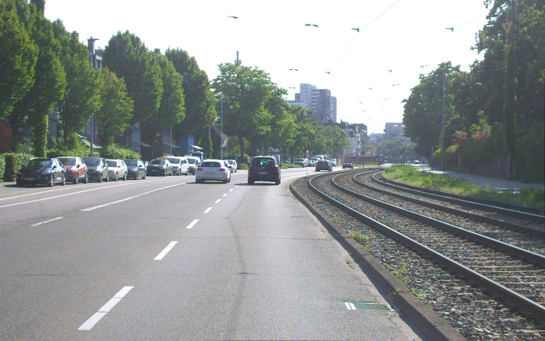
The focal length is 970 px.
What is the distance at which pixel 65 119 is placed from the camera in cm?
7101

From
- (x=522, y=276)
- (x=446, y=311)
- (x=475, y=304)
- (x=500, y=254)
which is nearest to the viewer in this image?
(x=446, y=311)

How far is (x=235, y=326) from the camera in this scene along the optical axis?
29.1ft

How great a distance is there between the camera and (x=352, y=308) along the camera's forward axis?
10.3 metres

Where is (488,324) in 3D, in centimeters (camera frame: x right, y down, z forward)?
(209, 150, 932)

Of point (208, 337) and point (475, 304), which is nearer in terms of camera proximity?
point (208, 337)

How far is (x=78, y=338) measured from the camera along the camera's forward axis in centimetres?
832

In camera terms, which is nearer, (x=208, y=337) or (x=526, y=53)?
(x=208, y=337)

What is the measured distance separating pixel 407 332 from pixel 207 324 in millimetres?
1840

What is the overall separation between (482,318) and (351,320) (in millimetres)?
1394

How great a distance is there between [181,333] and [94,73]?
207 ft

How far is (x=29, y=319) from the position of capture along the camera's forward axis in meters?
9.29

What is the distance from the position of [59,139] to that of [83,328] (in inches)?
2745

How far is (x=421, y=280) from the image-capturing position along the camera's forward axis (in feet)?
41.2

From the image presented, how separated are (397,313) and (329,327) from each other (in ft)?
3.92

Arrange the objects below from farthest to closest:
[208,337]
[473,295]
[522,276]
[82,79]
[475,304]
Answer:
[82,79]
[522,276]
[473,295]
[475,304]
[208,337]

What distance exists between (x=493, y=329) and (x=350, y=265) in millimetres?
5320

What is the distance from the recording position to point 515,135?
5962cm

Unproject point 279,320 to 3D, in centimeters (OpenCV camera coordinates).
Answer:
(8, 145, 928)

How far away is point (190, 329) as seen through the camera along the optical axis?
8719 mm

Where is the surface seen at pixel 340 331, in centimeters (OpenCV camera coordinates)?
(63, 147, 874)

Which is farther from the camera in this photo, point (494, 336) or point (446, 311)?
point (446, 311)

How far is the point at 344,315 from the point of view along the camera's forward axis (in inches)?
380
